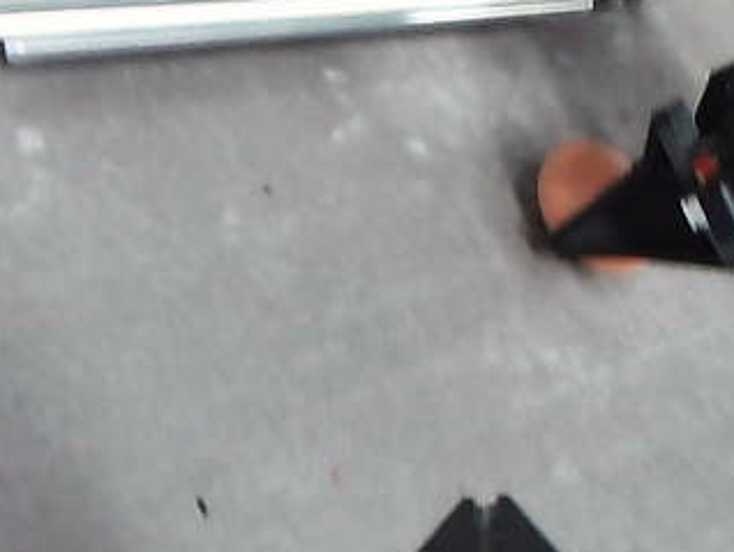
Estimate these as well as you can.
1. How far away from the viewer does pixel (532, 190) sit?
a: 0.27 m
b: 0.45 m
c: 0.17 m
b
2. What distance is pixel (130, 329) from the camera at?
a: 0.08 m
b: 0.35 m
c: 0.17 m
b
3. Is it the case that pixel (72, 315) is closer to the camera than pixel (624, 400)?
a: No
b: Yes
b
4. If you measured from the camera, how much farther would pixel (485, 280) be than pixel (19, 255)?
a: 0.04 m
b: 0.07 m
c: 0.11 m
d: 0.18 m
b
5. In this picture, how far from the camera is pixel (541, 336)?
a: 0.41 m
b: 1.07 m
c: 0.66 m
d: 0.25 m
a
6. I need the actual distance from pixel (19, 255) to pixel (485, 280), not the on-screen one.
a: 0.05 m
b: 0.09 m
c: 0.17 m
c
